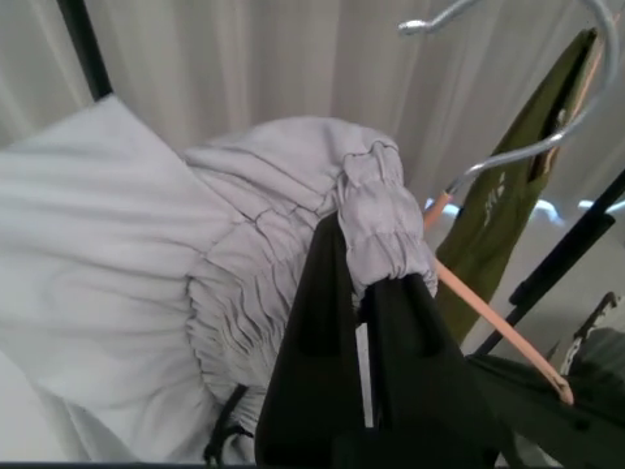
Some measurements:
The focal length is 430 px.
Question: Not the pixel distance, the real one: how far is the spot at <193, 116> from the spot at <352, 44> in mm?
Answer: 495 mm.

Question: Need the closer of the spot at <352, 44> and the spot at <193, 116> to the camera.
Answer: The spot at <352, 44>.

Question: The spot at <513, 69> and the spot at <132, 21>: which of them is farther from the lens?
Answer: The spot at <513, 69>.

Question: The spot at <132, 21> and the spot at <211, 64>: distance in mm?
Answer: 204 mm.

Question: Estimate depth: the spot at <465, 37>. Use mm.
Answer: 1072 mm.

